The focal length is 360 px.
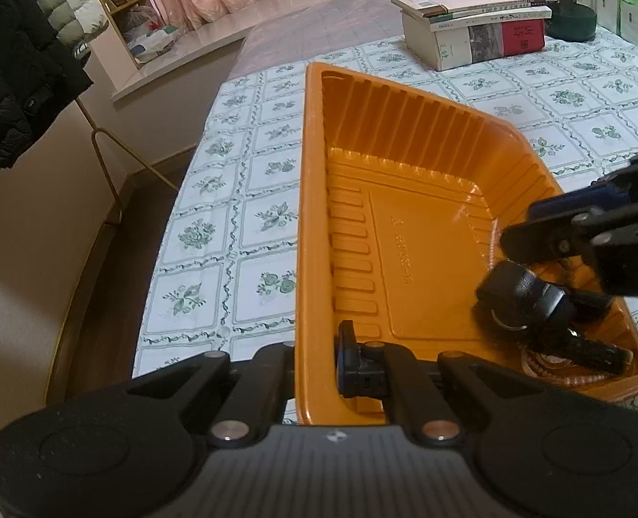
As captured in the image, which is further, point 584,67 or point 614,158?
point 584,67

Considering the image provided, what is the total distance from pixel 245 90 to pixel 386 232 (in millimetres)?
520

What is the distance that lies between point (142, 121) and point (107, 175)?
28.7cm

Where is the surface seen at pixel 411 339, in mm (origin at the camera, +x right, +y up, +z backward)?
(52, -46, -195)

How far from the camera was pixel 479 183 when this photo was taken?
12.29 inches

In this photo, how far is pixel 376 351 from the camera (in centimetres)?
10.8

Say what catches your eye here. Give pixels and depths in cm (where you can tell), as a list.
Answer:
- pink bead strand (583, 380)
- black wristwatch (522, 298): 17.1 cm
- orange plastic tray (346, 205): 24.7 cm

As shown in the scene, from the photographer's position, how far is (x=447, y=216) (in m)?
0.274

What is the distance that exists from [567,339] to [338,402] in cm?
14.5

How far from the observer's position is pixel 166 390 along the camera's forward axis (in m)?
0.075

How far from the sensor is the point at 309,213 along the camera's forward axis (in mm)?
149

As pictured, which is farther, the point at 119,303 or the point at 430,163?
the point at 119,303

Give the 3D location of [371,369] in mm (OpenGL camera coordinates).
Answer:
(15, -33, -102)

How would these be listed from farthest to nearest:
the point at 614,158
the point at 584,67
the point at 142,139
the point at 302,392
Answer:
1. the point at 142,139
2. the point at 584,67
3. the point at 614,158
4. the point at 302,392

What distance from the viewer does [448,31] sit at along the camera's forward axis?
1.425 feet

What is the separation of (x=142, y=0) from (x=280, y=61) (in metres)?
1.638

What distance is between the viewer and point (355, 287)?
205mm

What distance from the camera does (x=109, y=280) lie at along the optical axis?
1253mm
